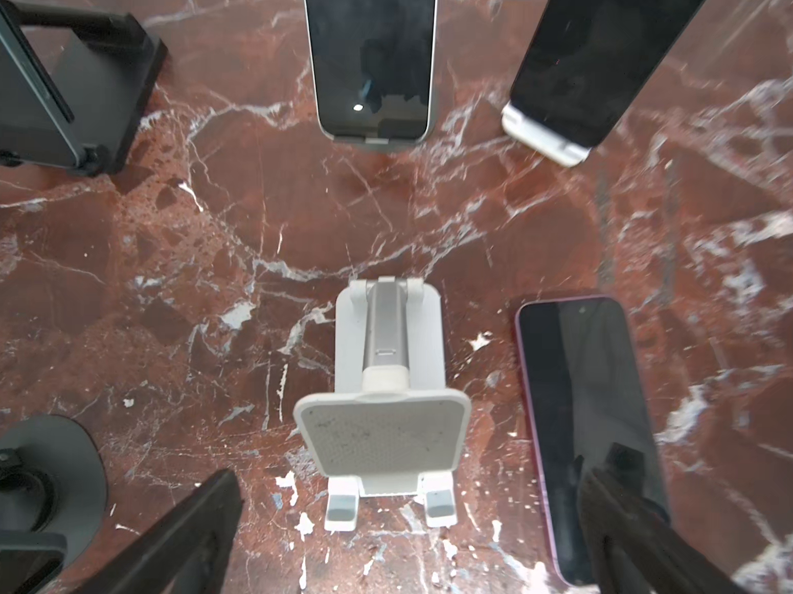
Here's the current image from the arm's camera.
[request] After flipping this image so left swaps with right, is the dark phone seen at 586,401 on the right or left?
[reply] left
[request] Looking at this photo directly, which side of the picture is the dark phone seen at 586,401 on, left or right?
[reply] right
